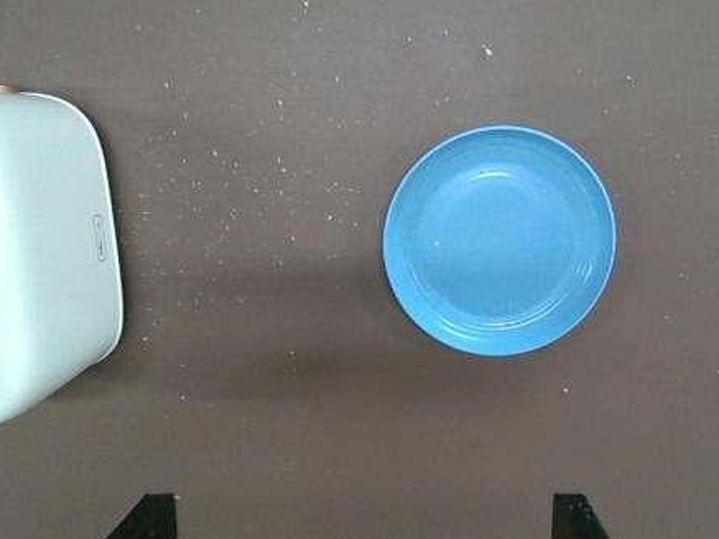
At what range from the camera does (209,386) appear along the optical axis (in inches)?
23.38

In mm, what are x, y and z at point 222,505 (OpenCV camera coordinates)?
(-129, 225, 617)

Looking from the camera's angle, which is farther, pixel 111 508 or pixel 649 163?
pixel 111 508

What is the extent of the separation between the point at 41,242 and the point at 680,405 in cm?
55.3

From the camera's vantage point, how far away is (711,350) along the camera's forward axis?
56.8cm

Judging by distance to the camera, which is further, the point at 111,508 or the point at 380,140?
the point at 111,508

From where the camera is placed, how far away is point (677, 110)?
0.526m

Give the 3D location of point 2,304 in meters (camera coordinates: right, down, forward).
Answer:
(-0.223, 0.022, 0.416)

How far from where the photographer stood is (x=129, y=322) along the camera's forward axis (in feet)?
1.915

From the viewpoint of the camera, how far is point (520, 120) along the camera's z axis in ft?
1.753

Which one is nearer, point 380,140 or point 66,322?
point 66,322

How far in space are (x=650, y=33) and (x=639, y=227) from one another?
0.540 ft

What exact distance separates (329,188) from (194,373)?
0.210 metres

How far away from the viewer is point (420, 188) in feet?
1.759

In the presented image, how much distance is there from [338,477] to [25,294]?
323 mm

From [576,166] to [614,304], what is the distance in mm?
136

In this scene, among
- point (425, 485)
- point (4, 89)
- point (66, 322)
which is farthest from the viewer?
point (425, 485)

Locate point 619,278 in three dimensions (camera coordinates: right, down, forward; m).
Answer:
(0.235, 0.008, 0.558)

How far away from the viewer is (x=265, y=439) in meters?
0.602

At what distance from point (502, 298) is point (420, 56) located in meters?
0.219

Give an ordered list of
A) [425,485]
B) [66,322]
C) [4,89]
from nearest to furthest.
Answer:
[66,322]
[4,89]
[425,485]

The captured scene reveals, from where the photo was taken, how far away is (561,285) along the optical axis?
54.9cm

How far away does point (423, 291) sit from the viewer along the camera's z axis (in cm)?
55.7
